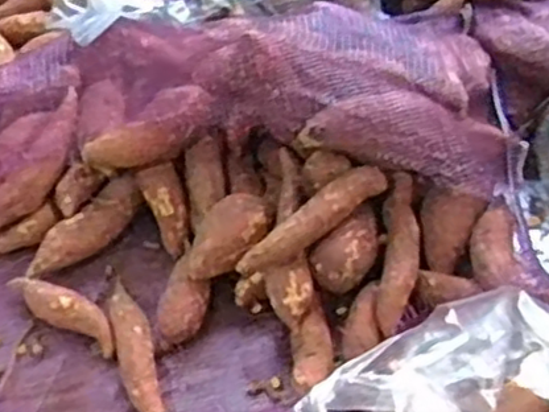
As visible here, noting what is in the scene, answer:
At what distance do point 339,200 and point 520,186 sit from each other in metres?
0.228

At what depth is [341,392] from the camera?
529 millimetres

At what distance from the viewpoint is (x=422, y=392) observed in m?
0.587

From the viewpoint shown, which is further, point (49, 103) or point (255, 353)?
point (49, 103)

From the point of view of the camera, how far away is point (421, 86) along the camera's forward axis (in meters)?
0.881

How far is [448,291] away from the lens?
2.612 feet

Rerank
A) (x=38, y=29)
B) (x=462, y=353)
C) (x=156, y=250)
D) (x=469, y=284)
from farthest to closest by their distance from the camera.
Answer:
1. (x=38, y=29)
2. (x=156, y=250)
3. (x=469, y=284)
4. (x=462, y=353)

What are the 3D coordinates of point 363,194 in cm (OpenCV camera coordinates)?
(9.0, -1.1, 84.3)

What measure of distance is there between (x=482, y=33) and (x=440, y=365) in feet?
1.676

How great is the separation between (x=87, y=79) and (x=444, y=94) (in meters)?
0.439

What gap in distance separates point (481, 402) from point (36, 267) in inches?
20.84

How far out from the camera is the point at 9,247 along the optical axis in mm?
950

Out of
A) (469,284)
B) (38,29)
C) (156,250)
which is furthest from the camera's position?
(38,29)

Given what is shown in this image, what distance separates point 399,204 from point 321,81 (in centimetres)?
15.9

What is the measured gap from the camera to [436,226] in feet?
2.848

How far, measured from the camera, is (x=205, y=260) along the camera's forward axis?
85.8 cm

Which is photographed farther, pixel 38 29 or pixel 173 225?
pixel 38 29

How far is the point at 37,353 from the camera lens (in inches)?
34.33

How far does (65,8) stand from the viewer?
3.827 ft

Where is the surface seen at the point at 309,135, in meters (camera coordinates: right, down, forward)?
(0.035, -0.070, 0.827)

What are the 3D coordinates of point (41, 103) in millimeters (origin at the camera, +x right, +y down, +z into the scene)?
(-269, -118, 986)

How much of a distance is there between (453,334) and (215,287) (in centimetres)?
35.5
